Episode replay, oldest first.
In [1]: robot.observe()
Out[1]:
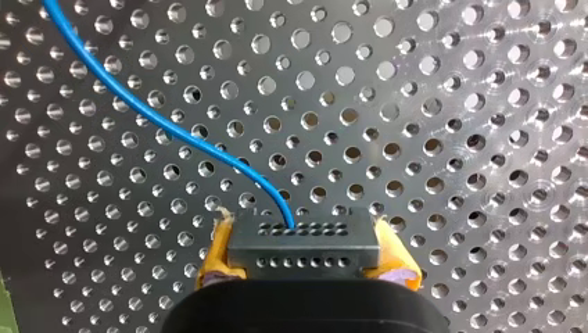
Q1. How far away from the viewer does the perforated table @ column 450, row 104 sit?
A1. 8.1in.

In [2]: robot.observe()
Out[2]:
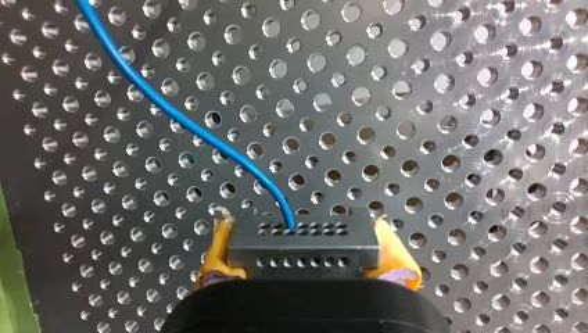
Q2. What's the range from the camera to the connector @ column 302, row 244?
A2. The camera is 4.7in from the connector @ column 302, row 244.

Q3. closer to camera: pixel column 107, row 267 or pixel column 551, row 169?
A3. Pixel column 551, row 169 is in front.

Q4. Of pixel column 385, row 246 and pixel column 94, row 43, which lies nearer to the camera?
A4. Going with pixel column 385, row 246.

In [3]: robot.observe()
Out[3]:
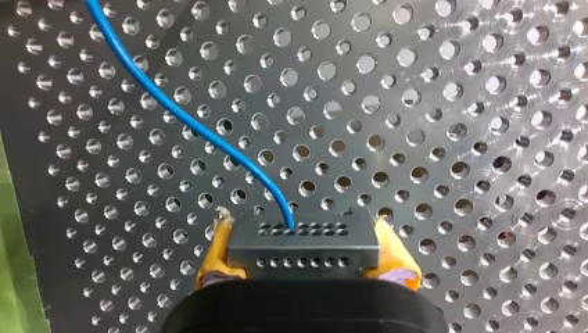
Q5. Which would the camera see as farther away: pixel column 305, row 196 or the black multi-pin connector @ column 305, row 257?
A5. Pixel column 305, row 196 is farther.

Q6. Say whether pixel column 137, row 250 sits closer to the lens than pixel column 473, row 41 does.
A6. no

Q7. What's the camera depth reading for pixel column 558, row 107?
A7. Maybe 8.0in.

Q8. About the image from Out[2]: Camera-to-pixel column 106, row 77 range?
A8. Somewhere near 9.0in.

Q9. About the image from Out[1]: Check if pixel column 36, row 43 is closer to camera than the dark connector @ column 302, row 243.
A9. no

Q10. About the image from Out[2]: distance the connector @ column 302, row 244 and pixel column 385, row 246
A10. They're about 1.0in apart.

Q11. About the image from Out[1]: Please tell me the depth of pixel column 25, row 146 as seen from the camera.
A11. Estimated at 9.4in.

